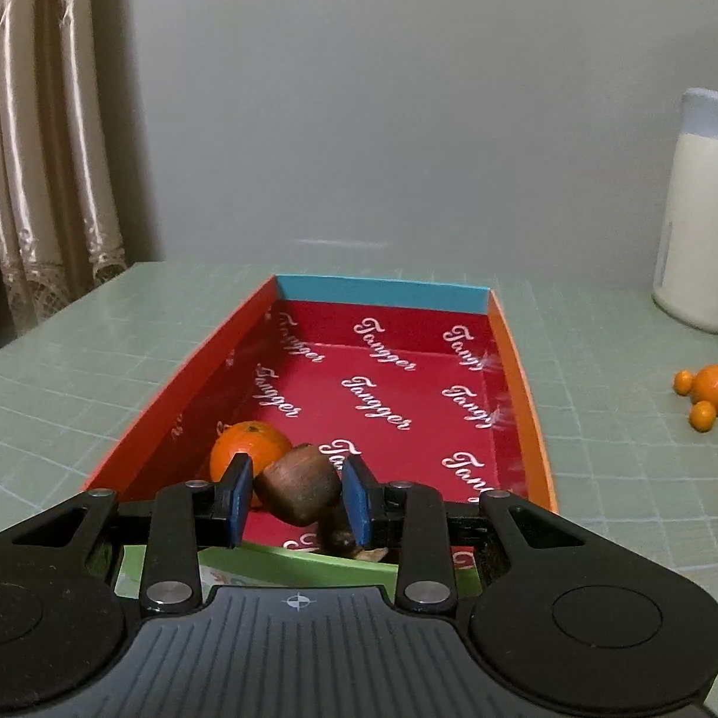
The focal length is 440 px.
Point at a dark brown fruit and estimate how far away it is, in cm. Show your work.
Location: (300, 485)
Edges: (268, 510), (331, 465)
Apparent span = √((331 − 268)² + (510 − 465)²) = 77 px
Physical span ≈ 2.7 cm
Distance from the camera = focal length × physical span ÷ apparent span = 440 × 2.7 ÷ 77 = 15.4 cm
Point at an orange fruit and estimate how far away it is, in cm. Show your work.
Location: (261, 440)
Edges: (209, 475), (274, 428)
Apparent span = √((274 − 209)² + (475 − 428)²) = 80 px
Physical span ≈ 3.8 cm
Distance from the camera = focal length × physical span ÷ apparent span = 440 × 3.8 ÷ 80 = 20.9 cm
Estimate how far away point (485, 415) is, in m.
0.261
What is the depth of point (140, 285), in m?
0.533
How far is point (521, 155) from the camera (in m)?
0.446
